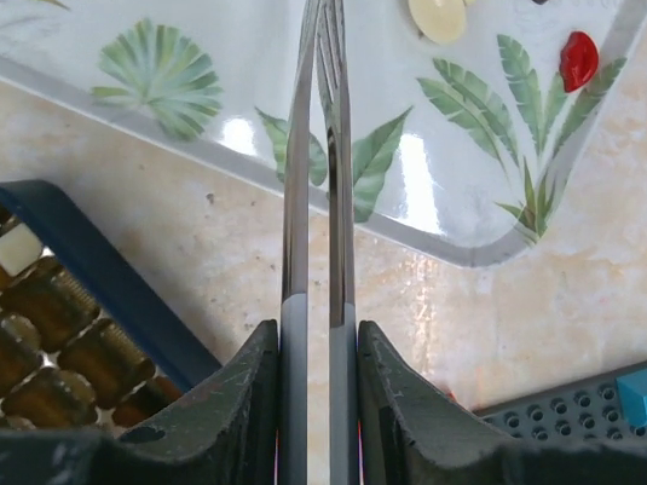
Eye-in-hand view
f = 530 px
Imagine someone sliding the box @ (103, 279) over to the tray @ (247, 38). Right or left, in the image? right
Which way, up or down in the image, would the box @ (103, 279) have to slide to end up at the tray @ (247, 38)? up
